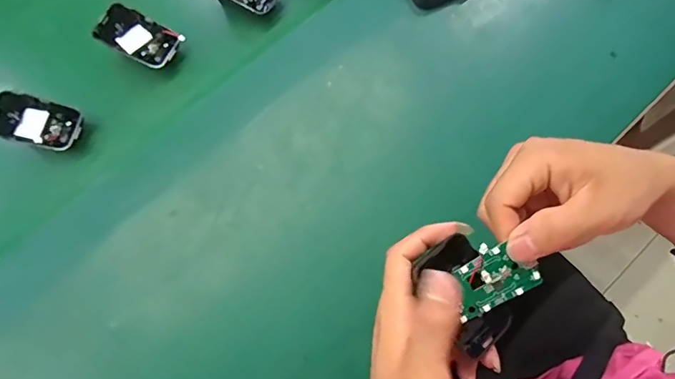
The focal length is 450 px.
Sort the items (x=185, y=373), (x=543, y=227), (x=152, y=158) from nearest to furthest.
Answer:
(x=543, y=227), (x=185, y=373), (x=152, y=158)

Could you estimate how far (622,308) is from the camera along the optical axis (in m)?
0.997

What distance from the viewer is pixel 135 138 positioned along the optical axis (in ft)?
1.477

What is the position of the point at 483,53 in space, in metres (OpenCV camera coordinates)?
(0.146, -0.136, 0.427)

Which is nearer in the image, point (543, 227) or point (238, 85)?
point (543, 227)

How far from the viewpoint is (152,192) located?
1.401 feet

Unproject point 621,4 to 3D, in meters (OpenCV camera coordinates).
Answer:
(0.312, -0.203, 0.451)

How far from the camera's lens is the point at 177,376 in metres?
0.396

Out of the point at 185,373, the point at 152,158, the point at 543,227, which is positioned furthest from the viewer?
the point at 152,158

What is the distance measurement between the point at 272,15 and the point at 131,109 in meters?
0.170

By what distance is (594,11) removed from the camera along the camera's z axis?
451 mm

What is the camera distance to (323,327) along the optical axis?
0.399 meters

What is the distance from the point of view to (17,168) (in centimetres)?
46.4

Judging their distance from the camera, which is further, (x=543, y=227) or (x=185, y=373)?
(x=185, y=373)

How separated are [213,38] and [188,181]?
15.6cm

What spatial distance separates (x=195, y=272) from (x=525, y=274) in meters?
0.276

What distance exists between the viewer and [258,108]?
0.440 meters

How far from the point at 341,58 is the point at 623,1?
12.52 inches

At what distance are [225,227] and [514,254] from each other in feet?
0.843

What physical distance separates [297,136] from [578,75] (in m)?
0.311

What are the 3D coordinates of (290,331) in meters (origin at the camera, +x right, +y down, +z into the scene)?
(-0.038, 0.122, 0.401)

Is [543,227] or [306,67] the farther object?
[306,67]

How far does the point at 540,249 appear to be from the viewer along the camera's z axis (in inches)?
9.63
